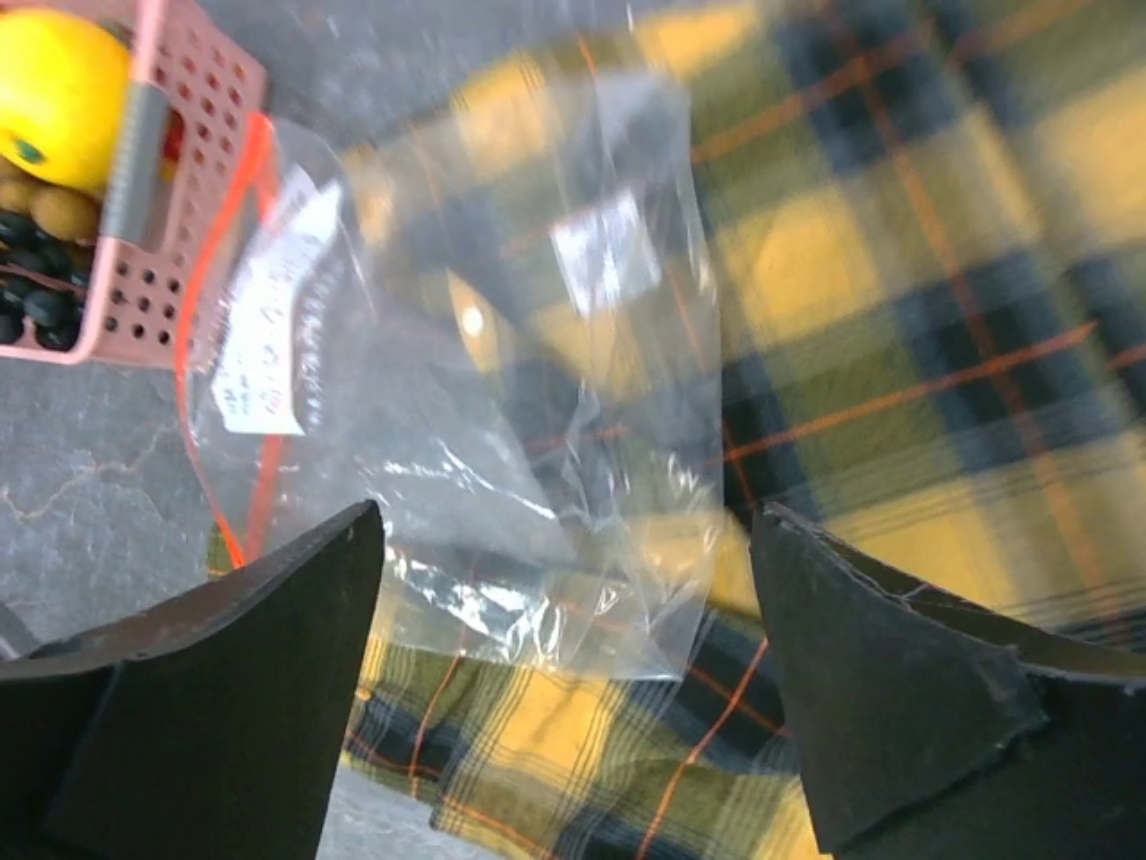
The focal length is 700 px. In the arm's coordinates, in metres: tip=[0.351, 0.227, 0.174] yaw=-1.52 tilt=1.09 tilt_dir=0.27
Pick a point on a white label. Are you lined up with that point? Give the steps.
White label: pixel (606, 258)
Spot straight below the gripper: (702, 524)
Offset right in the image ≈ -0.042 m
Offset up in the image ≈ 0.120 m
Image right, in the arm's axes = (cos(yaw), sin(yaw)) = (cos(-1.52), sin(-1.52)) = (0.051, -0.999)
Image up, in the arm's axes = (-sin(yaw), cos(yaw)) = (0.999, 0.051)
Move = offset right × image right + offset up × image up = -0.042 × (0.051, -0.999) + 0.120 × (0.999, 0.051) = (0.118, 0.048) m
New position = tip + move = (0.351, 0.227) + (0.118, 0.048) = (0.469, 0.275) m
Length of the move = √(0.118² + 0.048²) = 0.127 m
Lined up (within 0.02 m)? 0.127 ≥ 0.02, so no
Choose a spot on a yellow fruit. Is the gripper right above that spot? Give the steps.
Yellow fruit: pixel (65, 67)
Spot straight below the gripper: (702, 524)
Offset right in the image ≈ -0.274 m
Offset up in the image ≈ 0.215 m
Image right, in the arm's axes = (cos(yaw), sin(yaw)) = (cos(-1.52), sin(-1.52)) = (0.051, -0.999)
Image up, in the arm's axes = (-sin(yaw), cos(yaw)) = (0.999, 0.051)
Move = offset right × image right + offset up × image up = -0.274 × (0.051, -0.999) + 0.215 × (0.999, 0.051) = (0.201, 0.285) m
New position = tip + move = (0.351, 0.227) + (0.201, 0.285) = (0.552, 0.512) m
Length of the move = √(0.201² + 0.285²) = 0.349 m
Lined up (within 0.02 m)? 0.349 ≥ 0.02, so no
